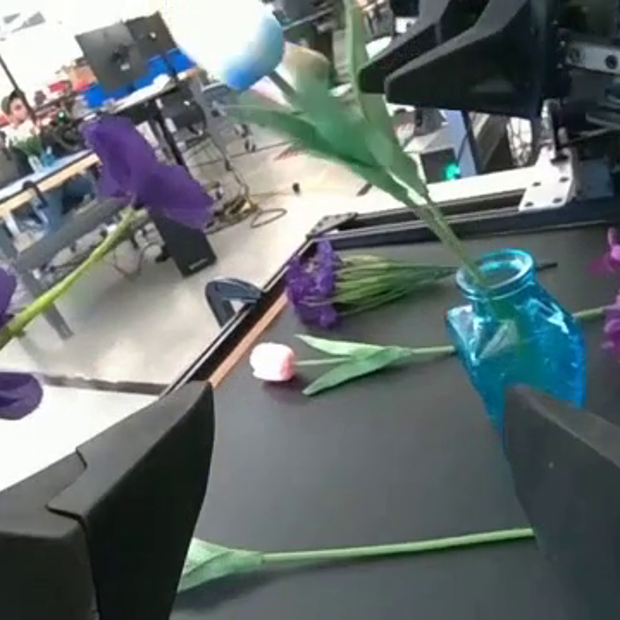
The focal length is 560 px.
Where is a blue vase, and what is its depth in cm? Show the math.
Pixel: (514, 333)
Opposite edges: (463, 364), (569, 311)
Span in the image = √((569 − 463)² + (364 − 311)²) = 119 px
Physical span ≈ 7.1 cm
Distance = focal length × physical span / span in the image = 560 × 7.1 / 119 = 33.4 cm
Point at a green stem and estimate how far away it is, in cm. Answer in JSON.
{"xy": [510, 534], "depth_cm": 32.5}
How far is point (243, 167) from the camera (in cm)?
541.7
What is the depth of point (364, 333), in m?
0.57
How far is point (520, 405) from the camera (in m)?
0.10
